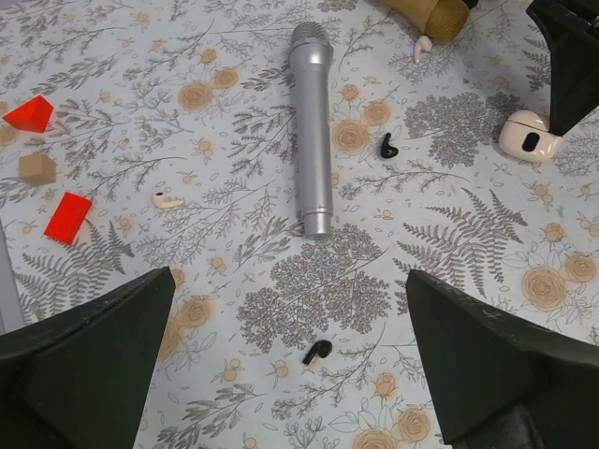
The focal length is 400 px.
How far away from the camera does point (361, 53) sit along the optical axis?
1.520 ft

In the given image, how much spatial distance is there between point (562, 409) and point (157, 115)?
0.463 metres

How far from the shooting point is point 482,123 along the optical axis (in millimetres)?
430

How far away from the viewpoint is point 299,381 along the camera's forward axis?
360mm

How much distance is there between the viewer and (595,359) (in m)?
0.068

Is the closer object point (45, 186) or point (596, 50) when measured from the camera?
point (596, 50)

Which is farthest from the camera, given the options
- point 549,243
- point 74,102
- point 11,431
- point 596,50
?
point 74,102

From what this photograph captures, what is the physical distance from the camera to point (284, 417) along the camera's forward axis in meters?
0.352

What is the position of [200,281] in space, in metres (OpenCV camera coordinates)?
(-0.097, 0.055, 0.392)

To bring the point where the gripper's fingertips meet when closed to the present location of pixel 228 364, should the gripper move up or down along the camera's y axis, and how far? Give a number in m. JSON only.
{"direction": "down", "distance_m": 0.108}

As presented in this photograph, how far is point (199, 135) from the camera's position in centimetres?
44.1

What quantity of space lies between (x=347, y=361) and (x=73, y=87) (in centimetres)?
43.5

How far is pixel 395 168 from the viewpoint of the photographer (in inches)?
16.45

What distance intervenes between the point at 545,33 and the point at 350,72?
189 mm

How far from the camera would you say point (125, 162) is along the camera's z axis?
43.5 cm

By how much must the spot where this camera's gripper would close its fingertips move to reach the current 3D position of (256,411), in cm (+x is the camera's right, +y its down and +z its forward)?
(-3.3, 14.6, 20.5)

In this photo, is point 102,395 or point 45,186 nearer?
point 102,395

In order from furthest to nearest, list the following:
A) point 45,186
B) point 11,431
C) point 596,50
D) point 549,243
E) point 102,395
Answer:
point 45,186 → point 549,243 → point 596,50 → point 102,395 → point 11,431

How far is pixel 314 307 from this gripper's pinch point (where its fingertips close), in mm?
238

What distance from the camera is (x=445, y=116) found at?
1.423 feet

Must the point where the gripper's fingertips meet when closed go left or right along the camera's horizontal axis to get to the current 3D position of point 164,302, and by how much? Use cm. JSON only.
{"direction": "left", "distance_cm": 4.3}

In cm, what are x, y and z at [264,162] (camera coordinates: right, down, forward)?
(-3.7, -6.6, 42.7)

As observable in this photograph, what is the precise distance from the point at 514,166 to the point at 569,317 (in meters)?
0.153

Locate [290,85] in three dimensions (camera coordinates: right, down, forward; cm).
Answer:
(-1.0, -15.6, 45.4)

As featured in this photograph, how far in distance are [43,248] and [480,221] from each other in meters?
0.445

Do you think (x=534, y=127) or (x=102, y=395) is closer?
(x=102, y=395)

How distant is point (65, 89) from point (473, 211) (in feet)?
1.566
